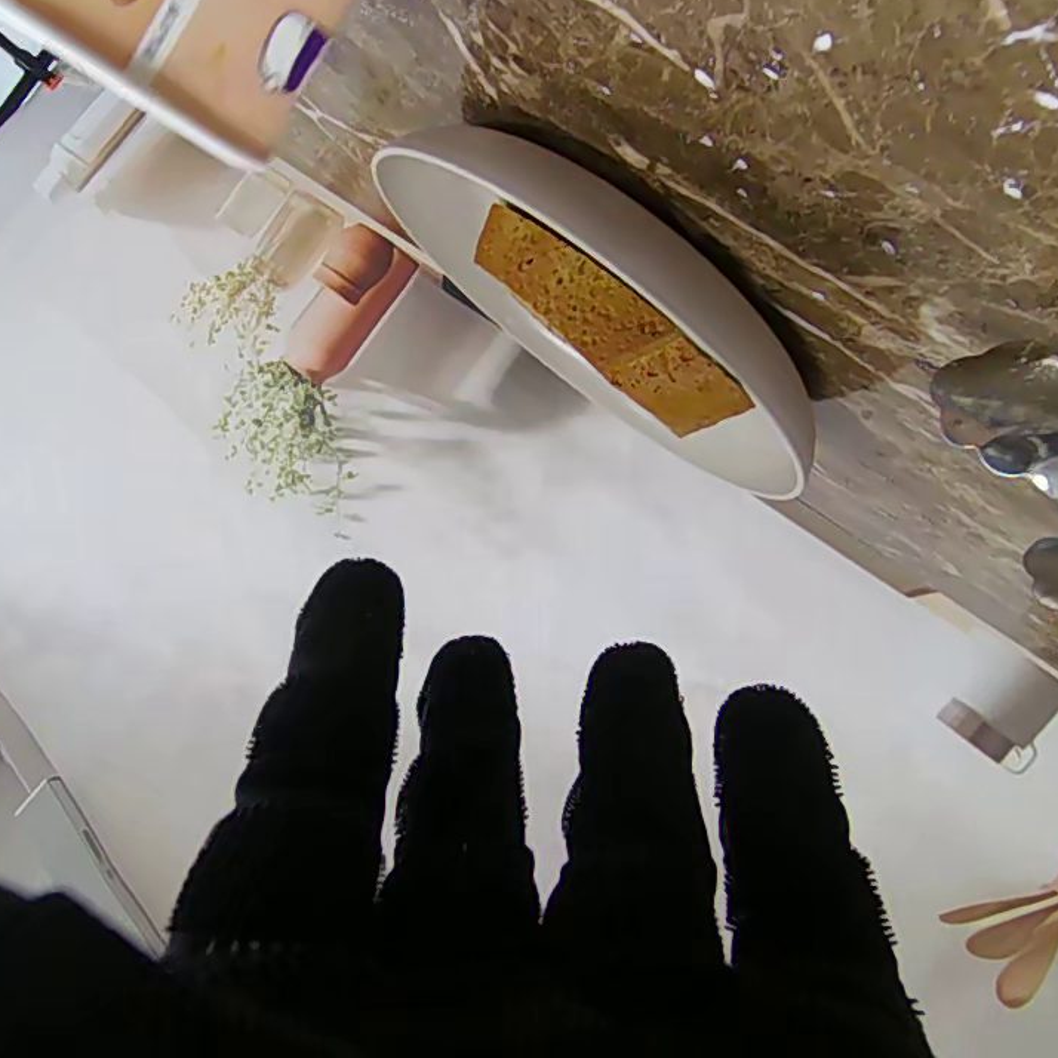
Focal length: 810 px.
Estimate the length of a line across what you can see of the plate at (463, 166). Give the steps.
True size ≈ 20.1 cm
Opposite edges: (405, 139), (812, 455)
Size in pixels = √((812 − 405)² + (455 − 139)²) = 515 px
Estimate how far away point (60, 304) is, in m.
0.95
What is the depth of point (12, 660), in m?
0.87
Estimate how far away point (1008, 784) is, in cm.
53.6
